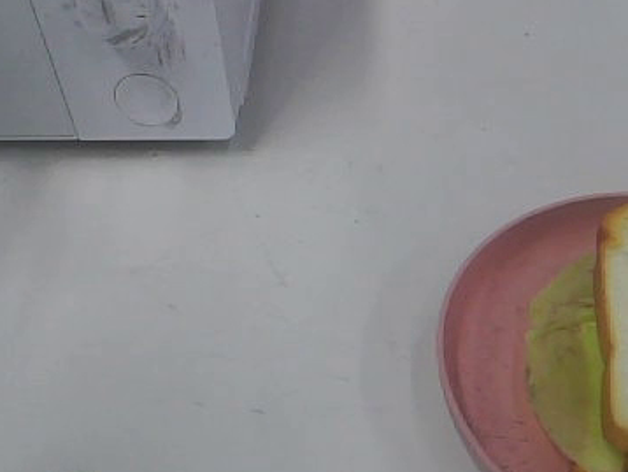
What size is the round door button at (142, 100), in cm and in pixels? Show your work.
Actual size: about 3.5 cm
Opposite edges: (114, 100), (178, 100)
Apparent size = 178 - 114 = 64 px
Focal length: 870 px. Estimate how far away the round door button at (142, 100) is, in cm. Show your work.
Depth = focal length * actual size / apparent size = 870 * 3.5 / 64 = 47.6 cm
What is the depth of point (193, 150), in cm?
54.0
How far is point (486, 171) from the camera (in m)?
0.52
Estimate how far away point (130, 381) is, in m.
0.43
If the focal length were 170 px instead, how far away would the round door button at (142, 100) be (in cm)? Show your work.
Depth = focal length * actual size / apparent size = 170 * 3.5 / 64 = 9.3 cm
